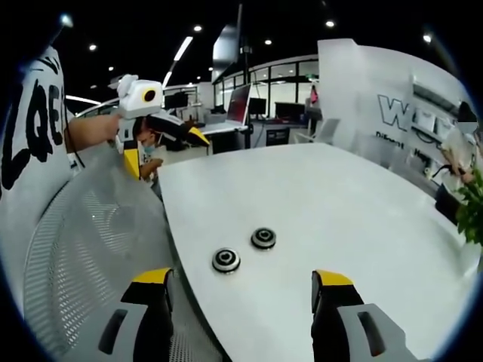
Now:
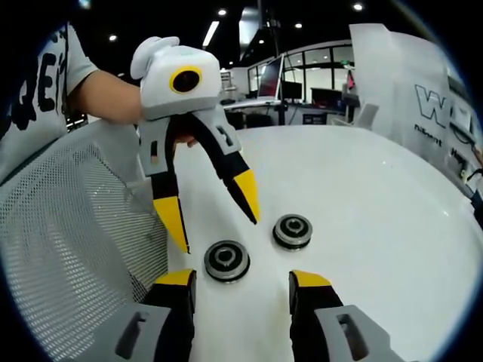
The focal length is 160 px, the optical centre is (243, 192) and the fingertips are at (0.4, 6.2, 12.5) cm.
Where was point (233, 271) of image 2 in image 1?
[231, 265]
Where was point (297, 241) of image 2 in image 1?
[267, 244]
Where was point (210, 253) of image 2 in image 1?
[216, 255]
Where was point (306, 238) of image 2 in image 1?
[272, 242]
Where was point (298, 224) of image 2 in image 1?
[267, 234]
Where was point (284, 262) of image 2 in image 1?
[260, 257]
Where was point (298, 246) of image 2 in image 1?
[268, 247]
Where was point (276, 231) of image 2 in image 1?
[253, 239]
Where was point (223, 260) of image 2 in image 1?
[224, 259]
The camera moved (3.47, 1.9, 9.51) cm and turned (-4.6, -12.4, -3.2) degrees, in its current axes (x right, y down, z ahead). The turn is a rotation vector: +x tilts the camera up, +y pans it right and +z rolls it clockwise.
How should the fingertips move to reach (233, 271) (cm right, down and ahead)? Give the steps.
In image 1: (231, 265)
Lens distortion: small
Corrected for the turn = (231, 265) rotated by (4.6, 12.4, 3.2) degrees = (262, 250)
Shift in x = 262 - 233 = 29 px
Pixels from centre = 262 - 243 = 19 px
Depth = (focal length * move right - pixels from centre * move ahead) / shift = (160 * 3.47 - 19 * 9.51) / 29 = (555.2 - 180.69) / 29 = 374.51 / 29 = 12.9 cm
Right of the camera ≈ -0.8 cm
Down from the camera ≈ 7.0 cm
From the fingertips = (right, down, depth) - fingertips = (-0.8, 7.0, 12.9) - (0.4, 6.2, 12.5) = (-1.2, 0.8, 0.4) cm
Between the fingers? yes
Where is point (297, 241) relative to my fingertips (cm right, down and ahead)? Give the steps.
In image 1: (267, 244)
Lens distortion: small
Corrected for the turn = (267, 244) rotated by (4.6, 12.4, 3.2) degrees = (300, 235)
Shift in y = 235 - 241 = -6 px, too small to triangulate
Depth ≈ 14.9 cm
Right of the camera ≈ 5.5 cm
Down from the camera ≈ 4.9 cm
From the fingertips = (right, down, depth) - fingertips = (5.5, 4.9, 14.9) - (0.4, 6.2, 12.5) = (5.1, -1.3, 2.4) cm
Between the fingers? no
